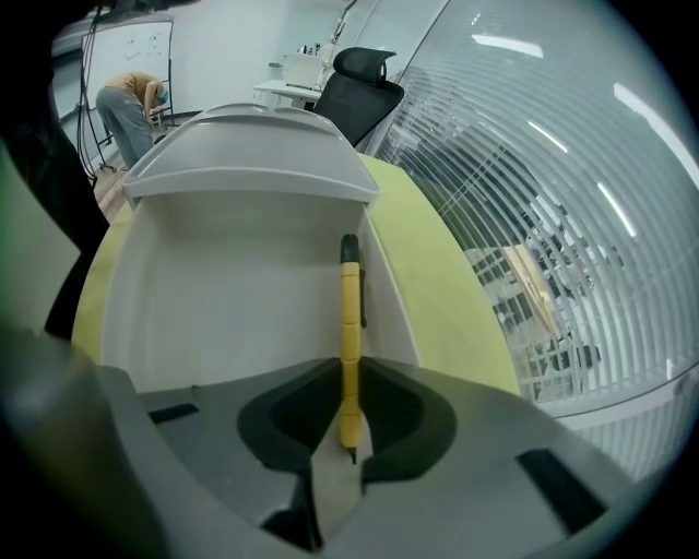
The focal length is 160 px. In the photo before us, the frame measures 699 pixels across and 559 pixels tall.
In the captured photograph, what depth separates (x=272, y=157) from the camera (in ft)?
0.38

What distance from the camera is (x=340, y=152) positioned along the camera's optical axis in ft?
0.51

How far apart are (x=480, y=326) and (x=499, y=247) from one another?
0.18 metres

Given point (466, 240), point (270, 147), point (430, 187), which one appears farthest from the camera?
point (430, 187)

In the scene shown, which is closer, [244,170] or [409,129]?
[244,170]

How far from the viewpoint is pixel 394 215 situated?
0.29 m

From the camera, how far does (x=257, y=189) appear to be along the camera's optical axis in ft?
0.28

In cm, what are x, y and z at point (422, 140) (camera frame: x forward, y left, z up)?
(42.4, -24.0, 45.1)

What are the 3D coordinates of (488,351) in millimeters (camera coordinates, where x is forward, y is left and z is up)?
(209, -229, -122)

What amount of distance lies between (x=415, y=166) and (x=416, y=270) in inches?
17.62

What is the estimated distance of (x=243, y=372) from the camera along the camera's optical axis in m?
0.10

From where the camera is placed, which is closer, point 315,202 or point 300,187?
point 300,187

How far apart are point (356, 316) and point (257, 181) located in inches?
4.10

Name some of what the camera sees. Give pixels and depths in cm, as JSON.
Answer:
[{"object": "yellow utility knife", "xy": [350, 317], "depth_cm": 10.5}, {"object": "open white box", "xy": [208, 295], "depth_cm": 11.4}]

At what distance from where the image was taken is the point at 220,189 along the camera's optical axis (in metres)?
0.08

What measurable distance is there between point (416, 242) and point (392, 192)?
0.15 m

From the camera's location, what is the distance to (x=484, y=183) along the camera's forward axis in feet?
0.94

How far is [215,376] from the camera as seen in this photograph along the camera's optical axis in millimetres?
92
